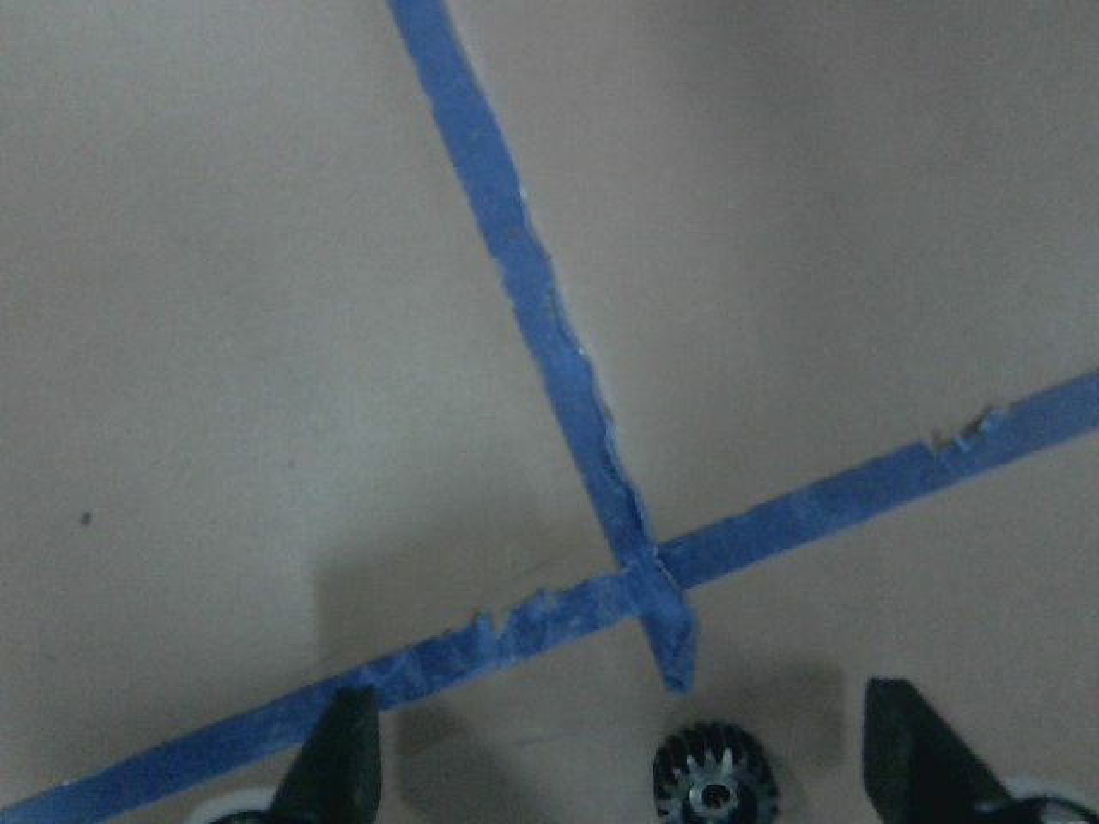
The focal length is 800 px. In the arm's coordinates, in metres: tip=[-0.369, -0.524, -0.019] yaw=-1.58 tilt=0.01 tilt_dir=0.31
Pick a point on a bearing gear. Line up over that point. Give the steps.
Bearing gear: pixel (713, 781)
Where the gripper would land: (615, 700)
Gap right in the image ≈ 0.017 m
Gap up in the image ≈ -0.009 m
Image right, in the arm's axes = (cos(yaw), sin(yaw)) = (cos(-1.58), sin(-1.58)) = (-0.009, -1.000)
Image up, in the arm's axes = (-sin(yaw), cos(yaw)) = (1.000, -0.009)
Move = gap right * image right + gap up * image up = 0.017 * (-0.009, -1.000) + (-0.009) * (1.000, -0.009) = (-0.009, -0.017) m
Target = tip + move = (-0.369, -0.524) + (-0.009, -0.017) = (-0.378, -0.541) m
Distance to move = sqrt((-0.009)^2 + (-0.017)^2) = 0.019 m
Already lined up (within 0.02 m)? 0.019 < 0.02, so yes
